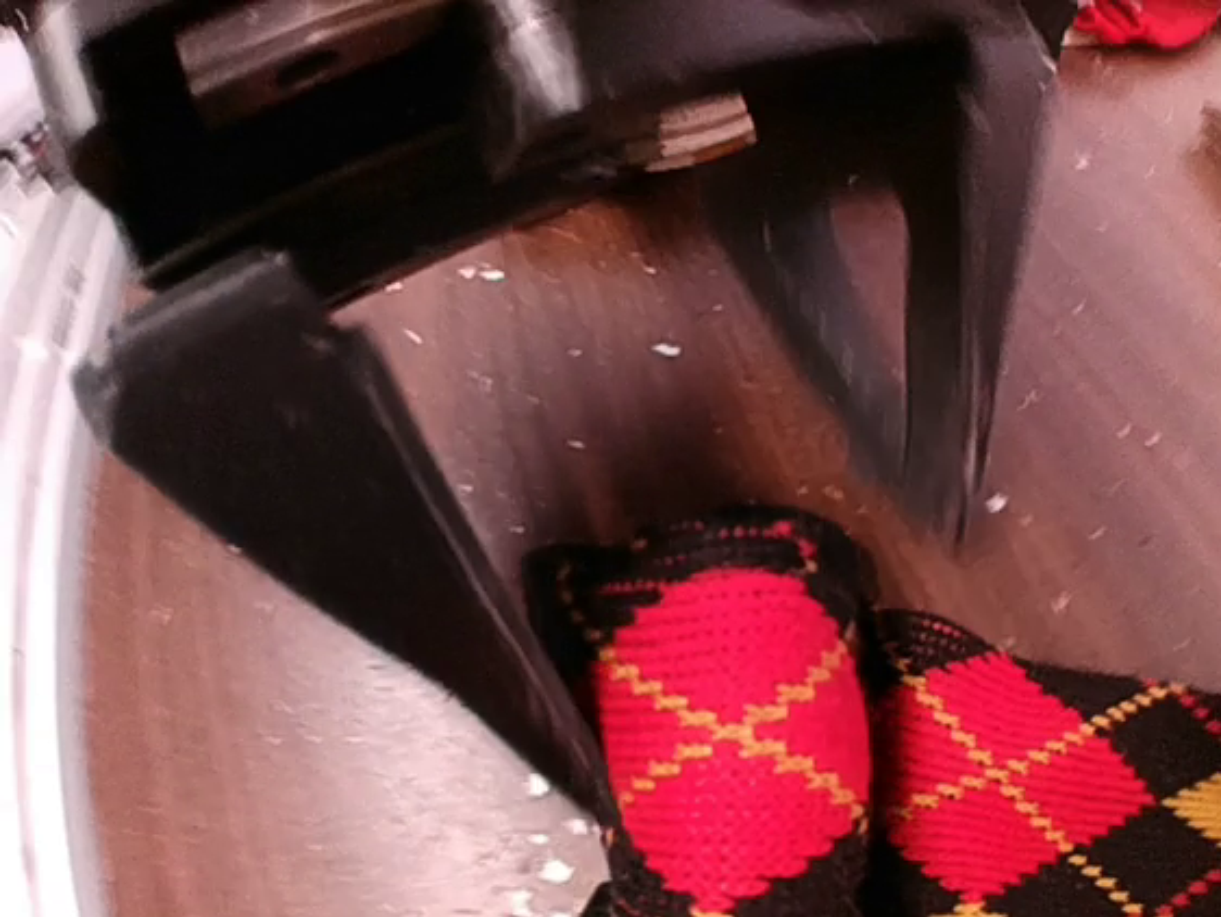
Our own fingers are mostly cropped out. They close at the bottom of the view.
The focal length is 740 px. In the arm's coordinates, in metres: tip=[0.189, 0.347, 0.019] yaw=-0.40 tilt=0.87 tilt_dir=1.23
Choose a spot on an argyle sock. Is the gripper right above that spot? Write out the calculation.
Argyle sock: pixel (1113, 857)
Going straight down, the gripper lands at: (717, 913)
Error right in the picture ≈ 0.058 m
Error up in the picture ≈ 0.003 m
Picture right, in the arm's axes = (cos(yaw), sin(yaw)) = (cos(-0.40), sin(-0.40)) = (0.921, -0.389)
Picture up, in the arm's axes = (-sin(yaw), cos(yaw)) = (0.389, 0.921)
Move = error right × picture right + error up × picture up = 0.058 × (0.921, -0.389) + 0.003 × (0.389, 0.921) = (0.055, -0.020) m
Target = tip + move = (0.189, 0.347) + (0.055, -0.020) = (0.244, 0.327) m
Length of the move = √(0.055² + (-0.020)²) = 0.059 m
Lined up (within 0.02 m)? 0.059 ≥ 0.02, so no
